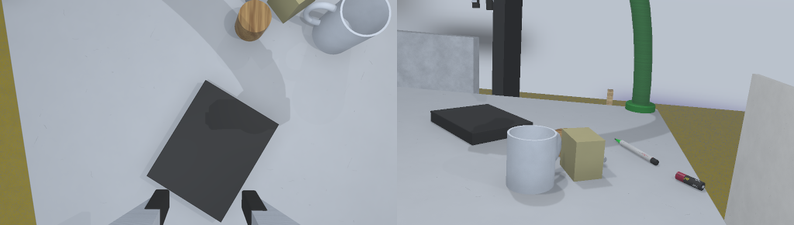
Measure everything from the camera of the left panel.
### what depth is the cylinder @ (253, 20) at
approximately 37.3 cm

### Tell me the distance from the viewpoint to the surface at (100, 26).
approximately 41.5 cm

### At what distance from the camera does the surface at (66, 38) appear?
approximately 41.4 cm

